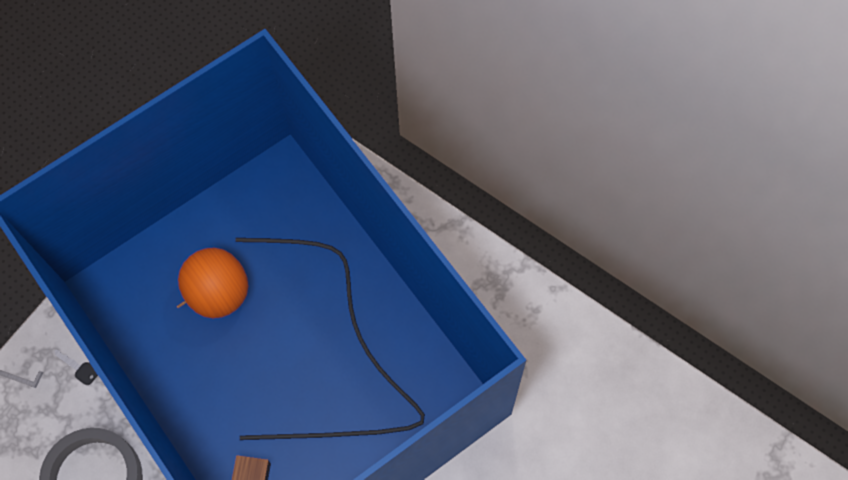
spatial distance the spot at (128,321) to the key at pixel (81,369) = 0.2 feet.
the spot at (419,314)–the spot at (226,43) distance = 3.4 feet.
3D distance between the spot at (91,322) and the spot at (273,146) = 0.9 feet.
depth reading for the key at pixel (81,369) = 4.1 feet.
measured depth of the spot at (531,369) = 4.1 feet.
